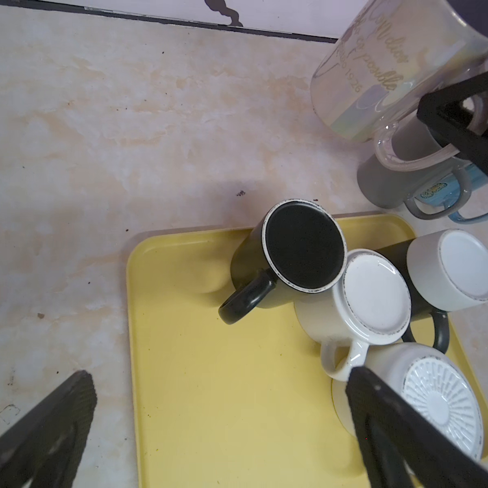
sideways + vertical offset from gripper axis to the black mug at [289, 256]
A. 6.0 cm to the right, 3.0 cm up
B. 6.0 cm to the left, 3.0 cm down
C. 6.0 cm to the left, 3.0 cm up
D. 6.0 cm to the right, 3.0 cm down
D.
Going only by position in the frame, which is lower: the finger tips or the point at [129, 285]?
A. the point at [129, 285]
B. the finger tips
B.
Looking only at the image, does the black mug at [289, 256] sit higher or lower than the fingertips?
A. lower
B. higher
B.
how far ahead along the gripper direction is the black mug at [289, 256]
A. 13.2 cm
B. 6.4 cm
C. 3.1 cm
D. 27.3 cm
A.
